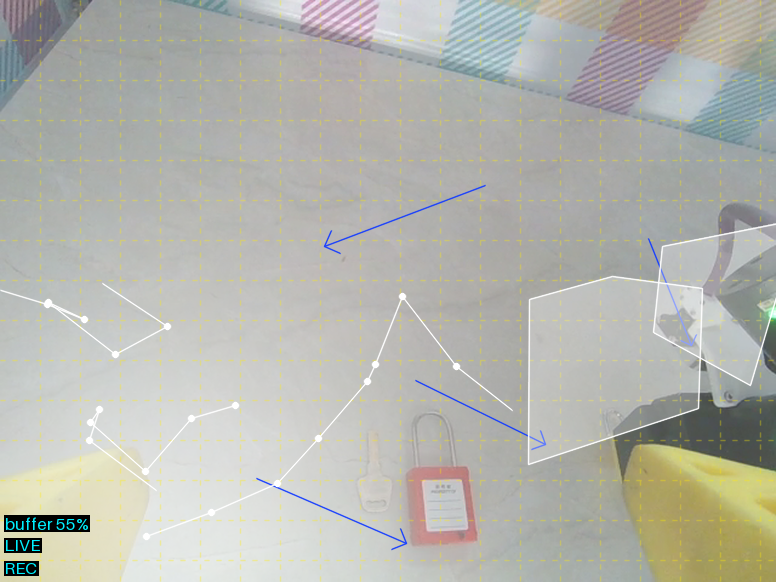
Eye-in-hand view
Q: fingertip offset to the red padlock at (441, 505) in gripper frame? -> 38 mm right, 179 mm down and 142 mm forward
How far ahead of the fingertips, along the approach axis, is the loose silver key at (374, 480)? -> about 162 mm
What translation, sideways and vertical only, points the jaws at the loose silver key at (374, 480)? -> 5 mm left and 180 mm down
